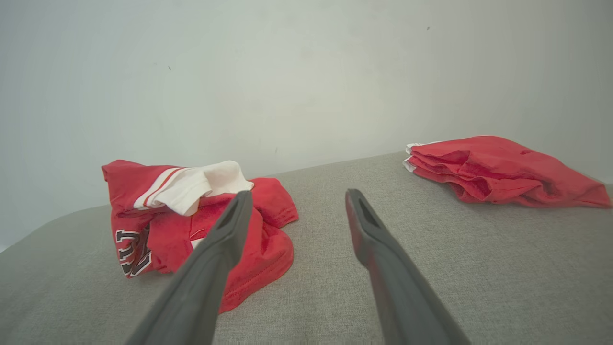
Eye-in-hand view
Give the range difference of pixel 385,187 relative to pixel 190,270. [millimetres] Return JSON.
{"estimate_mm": 263}
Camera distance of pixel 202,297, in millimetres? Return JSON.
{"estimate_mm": 62}
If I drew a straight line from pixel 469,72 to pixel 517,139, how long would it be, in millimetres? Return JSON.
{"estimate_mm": 220}
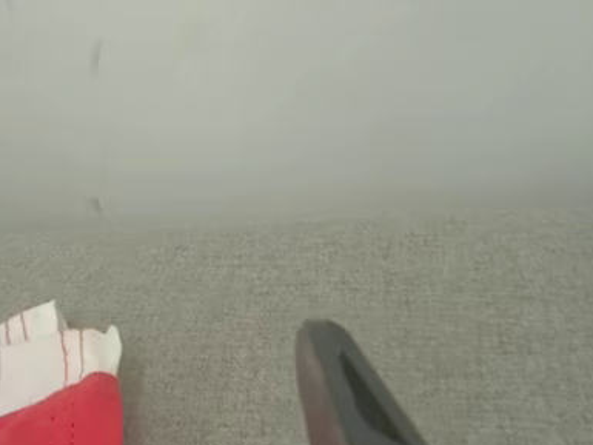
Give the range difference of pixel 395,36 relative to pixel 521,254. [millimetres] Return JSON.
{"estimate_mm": 121}
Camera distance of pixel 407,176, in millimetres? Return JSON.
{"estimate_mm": 393}
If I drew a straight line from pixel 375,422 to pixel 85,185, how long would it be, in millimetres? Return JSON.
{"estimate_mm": 343}
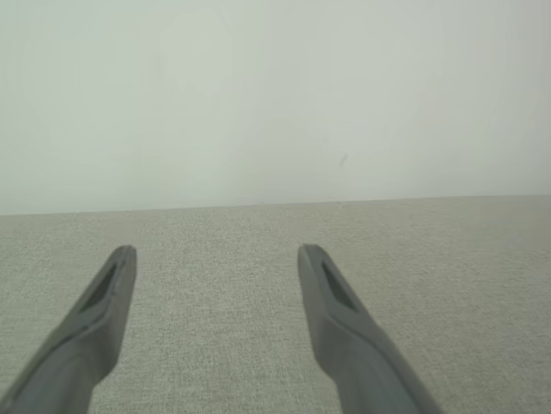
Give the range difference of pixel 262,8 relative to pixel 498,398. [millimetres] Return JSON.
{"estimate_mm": 304}
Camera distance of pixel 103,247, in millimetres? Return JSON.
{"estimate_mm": 329}
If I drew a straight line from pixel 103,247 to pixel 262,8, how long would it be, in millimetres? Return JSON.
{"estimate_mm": 374}
